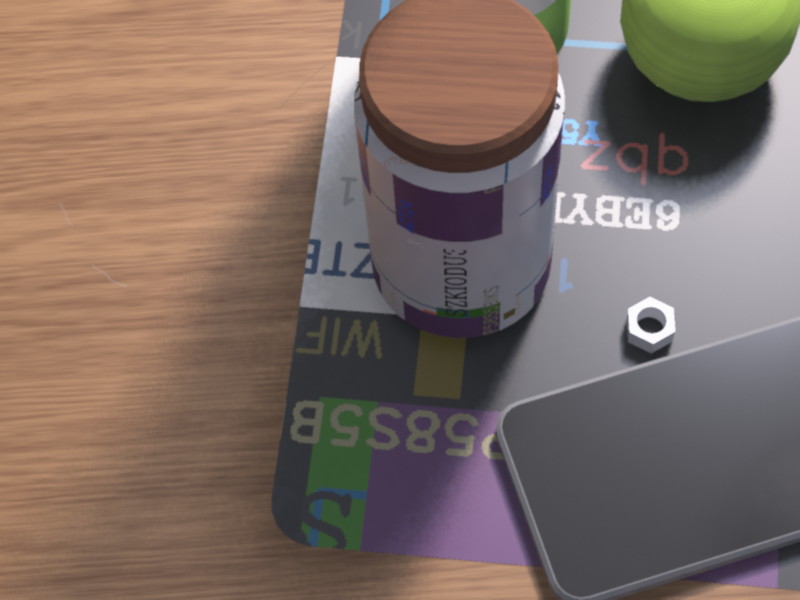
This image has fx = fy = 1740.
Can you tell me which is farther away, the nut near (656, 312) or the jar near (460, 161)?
the nut
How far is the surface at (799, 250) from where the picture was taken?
640 mm
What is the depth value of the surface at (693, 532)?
585 mm
